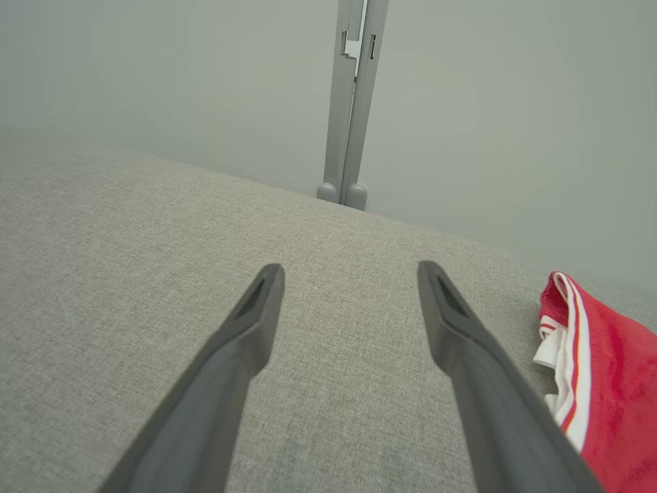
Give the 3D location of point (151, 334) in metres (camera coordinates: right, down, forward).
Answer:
(-0.102, 0.051, 0.196)

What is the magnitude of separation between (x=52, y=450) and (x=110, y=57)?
73.6cm

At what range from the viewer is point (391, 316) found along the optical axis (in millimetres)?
227

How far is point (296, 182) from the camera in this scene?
0.683 meters

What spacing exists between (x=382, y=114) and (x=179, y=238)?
0.432 metres

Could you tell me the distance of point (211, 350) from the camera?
7.5cm

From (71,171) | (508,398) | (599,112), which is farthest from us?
(599,112)

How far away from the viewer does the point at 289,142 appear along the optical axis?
639 millimetres

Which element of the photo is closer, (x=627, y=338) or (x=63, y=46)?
(x=627, y=338)

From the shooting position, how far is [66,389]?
0.547 ft

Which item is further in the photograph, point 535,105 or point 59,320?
point 535,105

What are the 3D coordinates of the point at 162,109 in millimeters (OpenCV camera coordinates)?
(-330, -274, 673)

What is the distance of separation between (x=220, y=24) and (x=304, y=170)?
0.915 feet

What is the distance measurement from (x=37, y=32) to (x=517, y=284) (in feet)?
3.113

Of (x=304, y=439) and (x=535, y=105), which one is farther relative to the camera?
(x=535, y=105)

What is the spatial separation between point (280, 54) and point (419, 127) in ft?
0.862

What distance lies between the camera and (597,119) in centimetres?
48.4

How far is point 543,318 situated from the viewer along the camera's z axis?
21.7cm

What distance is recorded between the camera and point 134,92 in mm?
668

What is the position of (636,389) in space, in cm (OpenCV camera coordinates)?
(16.5, 7.7, 17.0)

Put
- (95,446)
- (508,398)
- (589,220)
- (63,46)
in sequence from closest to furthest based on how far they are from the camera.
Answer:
(508,398) < (95,446) < (589,220) < (63,46)

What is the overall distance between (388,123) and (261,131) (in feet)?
0.780

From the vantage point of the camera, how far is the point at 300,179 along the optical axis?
0.677 meters
